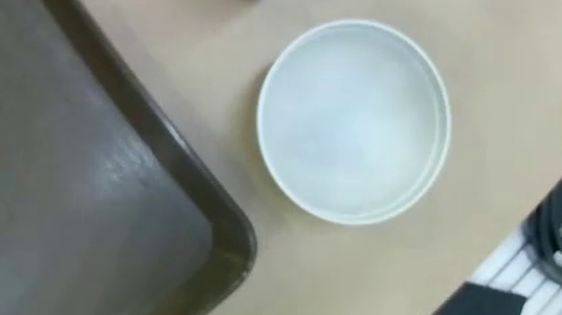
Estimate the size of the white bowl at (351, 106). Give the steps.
Physical span ≈ 12.2 cm
Edges: (354, 20), (354, 223)
Span in pixels = 223 - 20 = 203 px
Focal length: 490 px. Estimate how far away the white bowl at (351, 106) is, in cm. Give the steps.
Distance = focal length · physical span / span in pixels = 490 · 12.2 / 203 = 29.4 cm
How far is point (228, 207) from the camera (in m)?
0.265
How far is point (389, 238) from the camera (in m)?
0.326
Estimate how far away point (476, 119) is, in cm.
34.4
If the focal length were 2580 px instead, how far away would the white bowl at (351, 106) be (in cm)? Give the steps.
Distance = focal length · physical span / span in pixels = 2580 · 12.2 / 203 = 155.1 cm
